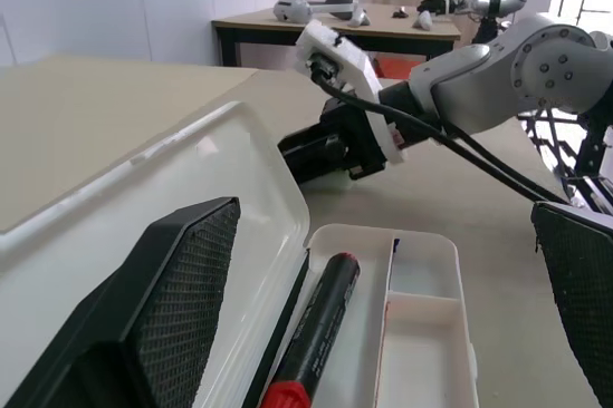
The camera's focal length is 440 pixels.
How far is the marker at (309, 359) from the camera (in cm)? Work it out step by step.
Real size ≈ 1.8 cm
Edges: (287, 350), (325, 365)
Apparent size = √((325 − 287)² + (365 − 350)²) = 41 px
Distance from the camera = focal length × real size ÷ apparent size = 440 × 1.8 ÷ 41 = 19.3 cm
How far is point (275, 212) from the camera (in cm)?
24.7
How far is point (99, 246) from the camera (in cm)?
13.7
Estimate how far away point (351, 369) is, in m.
0.21
